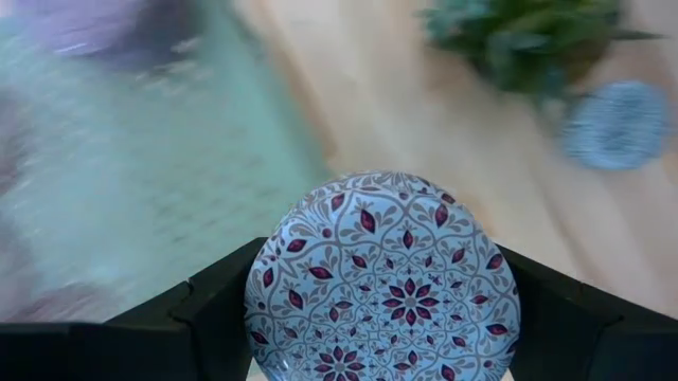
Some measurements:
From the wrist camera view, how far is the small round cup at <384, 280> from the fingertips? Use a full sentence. Right now, the small round cup at <384, 280> is 1.4 in from the gripper tips.
